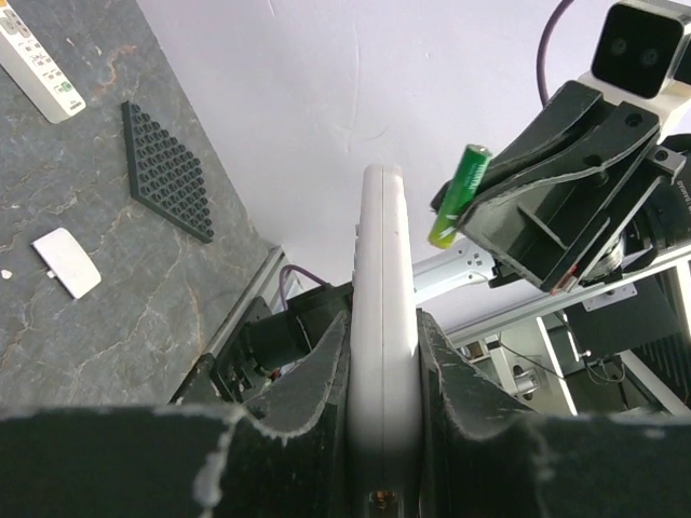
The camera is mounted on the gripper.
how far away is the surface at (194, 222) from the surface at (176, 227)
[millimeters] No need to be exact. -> 27
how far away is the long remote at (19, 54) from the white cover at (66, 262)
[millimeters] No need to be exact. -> 168
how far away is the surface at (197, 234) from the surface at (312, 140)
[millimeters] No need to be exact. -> 305
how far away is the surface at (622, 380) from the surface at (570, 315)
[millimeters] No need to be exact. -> 4138
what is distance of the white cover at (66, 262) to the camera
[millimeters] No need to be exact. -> 360
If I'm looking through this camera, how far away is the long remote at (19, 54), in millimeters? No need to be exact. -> 381
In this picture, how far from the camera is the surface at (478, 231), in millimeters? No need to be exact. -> 190
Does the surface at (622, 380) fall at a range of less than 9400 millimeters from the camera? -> yes
